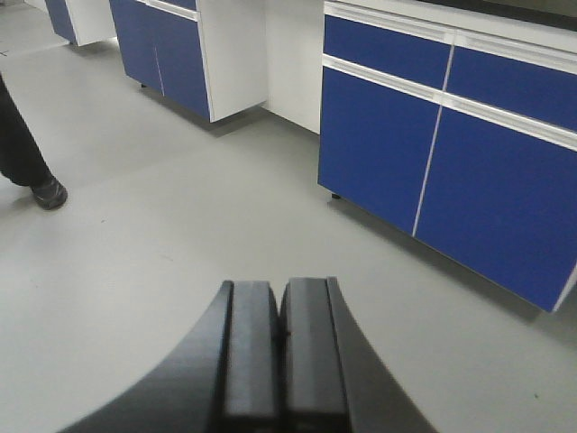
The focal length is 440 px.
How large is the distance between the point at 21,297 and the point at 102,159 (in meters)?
0.76

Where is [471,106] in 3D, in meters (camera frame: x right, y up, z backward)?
(0.442, 0.208, -1.028)

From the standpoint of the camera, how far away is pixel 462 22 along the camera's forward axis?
0.96 meters

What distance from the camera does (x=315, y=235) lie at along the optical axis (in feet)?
4.78

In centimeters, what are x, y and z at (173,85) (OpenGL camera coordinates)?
(-48.5, 52.1, -206.8)

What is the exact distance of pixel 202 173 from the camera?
1775 millimetres

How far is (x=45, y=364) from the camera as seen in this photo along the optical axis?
3.596 feet

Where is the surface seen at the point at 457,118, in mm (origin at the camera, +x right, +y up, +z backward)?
(426, 188, -1064)

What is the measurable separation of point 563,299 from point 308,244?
2.263ft

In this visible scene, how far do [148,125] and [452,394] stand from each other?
1691 millimetres

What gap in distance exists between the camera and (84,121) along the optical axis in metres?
2.17

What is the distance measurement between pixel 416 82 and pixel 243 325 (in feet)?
3.66

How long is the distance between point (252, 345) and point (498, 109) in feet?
3.40

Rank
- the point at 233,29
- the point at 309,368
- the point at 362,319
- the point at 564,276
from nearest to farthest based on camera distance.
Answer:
the point at 309,368
the point at 564,276
the point at 362,319
the point at 233,29

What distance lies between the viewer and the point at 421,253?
1.37 metres

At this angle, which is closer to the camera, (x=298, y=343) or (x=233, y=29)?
(x=298, y=343)

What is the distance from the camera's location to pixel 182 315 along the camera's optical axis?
1201mm

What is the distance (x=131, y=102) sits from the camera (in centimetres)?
233.3

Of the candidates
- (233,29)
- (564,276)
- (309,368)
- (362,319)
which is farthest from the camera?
(233,29)

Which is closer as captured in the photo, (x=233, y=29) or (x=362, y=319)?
(x=362, y=319)

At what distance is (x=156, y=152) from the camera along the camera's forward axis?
1918 millimetres

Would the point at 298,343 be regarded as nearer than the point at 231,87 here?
Yes

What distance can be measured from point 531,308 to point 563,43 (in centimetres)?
70.1
